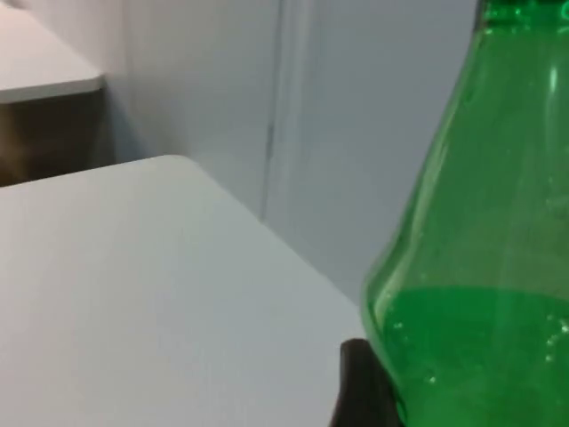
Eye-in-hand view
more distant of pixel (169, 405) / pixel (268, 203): pixel (268, 203)
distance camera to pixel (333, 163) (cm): 57.2
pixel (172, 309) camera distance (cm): 56.4
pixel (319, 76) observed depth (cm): 55.2
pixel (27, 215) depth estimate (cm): 66.3
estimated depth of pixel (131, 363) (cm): 50.1
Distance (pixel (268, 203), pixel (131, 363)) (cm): 27.7
